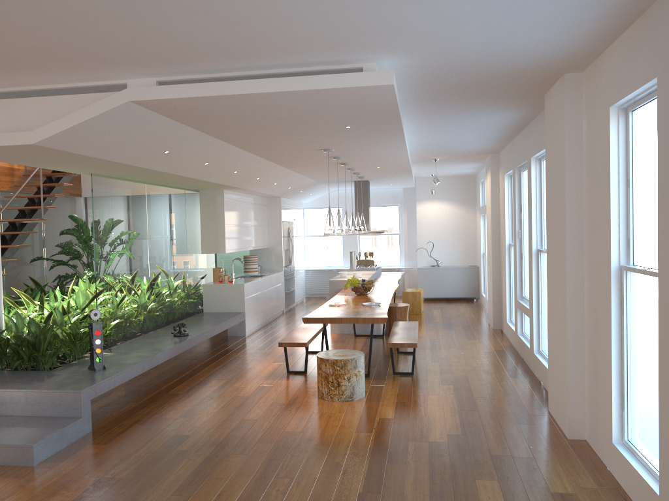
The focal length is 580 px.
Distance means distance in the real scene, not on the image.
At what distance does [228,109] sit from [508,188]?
516 cm

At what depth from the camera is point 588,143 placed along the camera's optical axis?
410 centimetres

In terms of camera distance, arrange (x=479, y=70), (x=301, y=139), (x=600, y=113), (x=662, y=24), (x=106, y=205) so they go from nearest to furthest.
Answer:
(x=662, y=24)
(x=600, y=113)
(x=479, y=70)
(x=301, y=139)
(x=106, y=205)

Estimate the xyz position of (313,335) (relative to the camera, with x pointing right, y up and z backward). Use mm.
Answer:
(-239, -990, -6728)

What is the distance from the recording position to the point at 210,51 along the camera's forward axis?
3.50m

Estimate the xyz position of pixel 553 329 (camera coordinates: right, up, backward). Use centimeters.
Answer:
(180, -65, -477)

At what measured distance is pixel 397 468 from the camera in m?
3.88

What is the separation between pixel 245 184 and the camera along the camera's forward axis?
8.54 metres

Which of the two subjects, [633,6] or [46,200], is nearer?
[633,6]

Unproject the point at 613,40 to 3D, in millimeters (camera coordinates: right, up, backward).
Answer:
(1670, 1263, -3473)

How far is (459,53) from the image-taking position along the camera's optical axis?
12.0 ft

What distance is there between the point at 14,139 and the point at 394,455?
3498 millimetres

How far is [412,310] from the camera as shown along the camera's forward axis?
1065cm

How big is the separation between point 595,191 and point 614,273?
627mm

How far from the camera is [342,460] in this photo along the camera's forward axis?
159 inches

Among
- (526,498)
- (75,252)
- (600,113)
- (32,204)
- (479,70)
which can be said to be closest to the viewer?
(526,498)

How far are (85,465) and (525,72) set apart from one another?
4.18 meters

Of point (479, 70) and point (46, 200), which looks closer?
point (479, 70)

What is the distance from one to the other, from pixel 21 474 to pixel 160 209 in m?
4.24

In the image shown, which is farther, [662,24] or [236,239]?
[236,239]

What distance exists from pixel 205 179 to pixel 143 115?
116 inches

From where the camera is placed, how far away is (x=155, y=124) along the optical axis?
4.60 m

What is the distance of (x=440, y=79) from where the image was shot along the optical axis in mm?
4294
